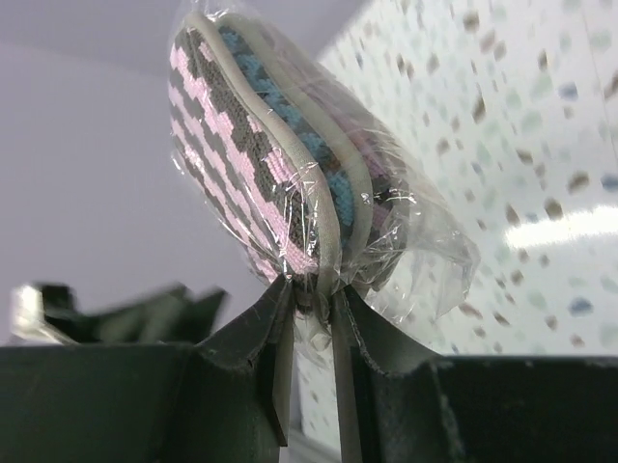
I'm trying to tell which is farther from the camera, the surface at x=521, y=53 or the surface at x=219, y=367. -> The surface at x=521, y=53 is further.
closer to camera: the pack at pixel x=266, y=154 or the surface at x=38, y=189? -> The pack at pixel x=266, y=154 sits closer.
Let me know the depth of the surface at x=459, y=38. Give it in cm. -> Maybe 43.7cm.
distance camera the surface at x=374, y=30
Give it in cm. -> It's roughly 56.9cm from the lens.
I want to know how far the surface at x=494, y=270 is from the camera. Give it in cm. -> About 39.7cm.
